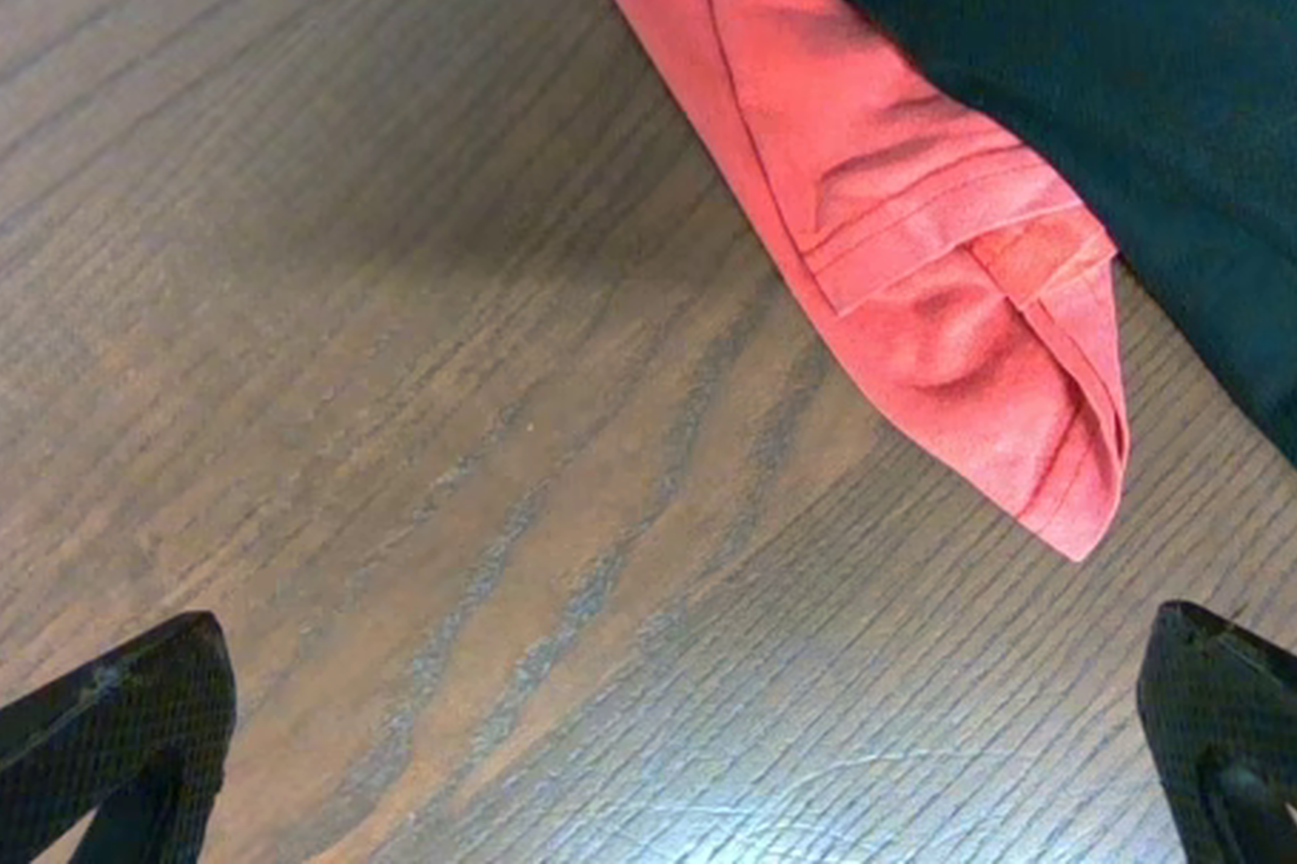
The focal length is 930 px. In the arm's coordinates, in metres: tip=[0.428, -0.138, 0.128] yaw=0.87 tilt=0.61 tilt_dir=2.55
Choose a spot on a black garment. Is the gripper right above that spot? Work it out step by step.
Black garment: pixel (1267, 21)
Spot straight below the gripper: (720, 584)
Offset right in the picture ≈ 0.134 m
Offset up in the picture ≈ 0.138 m
Picture right, in the arm's axes = (cos(yaw), sin(yaw)) = (cos(0.87), sin(0.87)) = (0.645, 0.764)
Picture up, in the arm's axes = (-sin(yaw), cos(yaw)) = (-0.764, 0.645)
Move = offset right × picture right + offset up × picture up = 0.134 × (0.645, 0.764) + 0.138 × (-0.764, 0.645) = (-0.019, 0.191) m
Goal = tip + move = (0.428, -0.138) + (-0.019, 0.191) = (0.409, 0.053) m
Distance to move = √((-0.019)² + 0.191²) = 0.192 m
Lined up (within 0.02 m)? 0.192 ≥ 0.02, so no
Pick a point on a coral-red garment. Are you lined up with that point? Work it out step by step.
Coral-red garment: pixel (936, 246)
Spot straight below the gripper: (720, 584)
Offset right in the picture ≈ 0.051 m
Offset up in the picture ≈ 0.078 m
Picture right, in the arm's axes = (cos(yaw), sin(yaw)) = (cos(0.87), sin(0.87)) = (0.645, 0.764)
Picture up, in the arm's axes = (-sin(yaw), cos(yaw)) = (-0.764, 0.645)
Move = offset right × picture right + offset up × picture up = 0.051 × (0.645, 0.764) + 0.078 × (-0.764, 0.645) = (-0.027, 0.089) m
Goal = tip + move = (0.428, -0.138) + (-0.027, 0.089) = (0.401, -0.049) m
Distance to move = √((-0.027)² + 0.089²) = 0.093 m
Lined up (within 0.02 m)? 0.093 ≥ 0.02, so no
